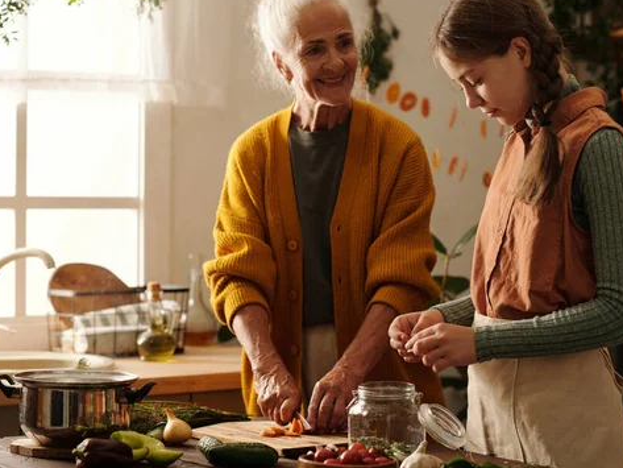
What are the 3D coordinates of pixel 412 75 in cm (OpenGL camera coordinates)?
(38, 59, -433)

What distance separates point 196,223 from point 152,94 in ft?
1.49

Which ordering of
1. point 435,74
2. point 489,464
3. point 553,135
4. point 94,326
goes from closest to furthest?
point 489,464 < point 553,135 < point 94,326 < point 435,74

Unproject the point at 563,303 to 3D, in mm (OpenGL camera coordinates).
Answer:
(397, -110, -1841)

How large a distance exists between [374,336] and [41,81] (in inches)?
68.6

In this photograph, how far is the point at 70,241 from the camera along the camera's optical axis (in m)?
3.75

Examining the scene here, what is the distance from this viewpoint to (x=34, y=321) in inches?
144

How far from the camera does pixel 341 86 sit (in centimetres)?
241

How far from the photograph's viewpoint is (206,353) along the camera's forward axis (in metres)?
3.61

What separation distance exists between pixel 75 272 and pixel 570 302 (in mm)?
2098

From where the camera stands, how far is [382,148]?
8.22ft

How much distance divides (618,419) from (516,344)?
0.23 m

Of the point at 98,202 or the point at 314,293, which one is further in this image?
the point at 98,202

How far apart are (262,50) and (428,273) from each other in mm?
700

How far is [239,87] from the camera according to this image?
3.95m

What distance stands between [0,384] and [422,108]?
8.69ft

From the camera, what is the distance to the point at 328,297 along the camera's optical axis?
2478mm

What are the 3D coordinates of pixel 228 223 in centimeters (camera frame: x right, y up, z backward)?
(-18, 2, -253)

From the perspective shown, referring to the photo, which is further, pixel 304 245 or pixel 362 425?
pixel 304 245

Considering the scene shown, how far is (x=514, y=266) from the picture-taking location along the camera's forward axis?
1894 mm

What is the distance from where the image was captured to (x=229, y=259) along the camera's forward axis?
244 cm

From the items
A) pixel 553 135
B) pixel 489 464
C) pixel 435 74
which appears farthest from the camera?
pixel 435 74

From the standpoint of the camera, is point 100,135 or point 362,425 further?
point 100,135
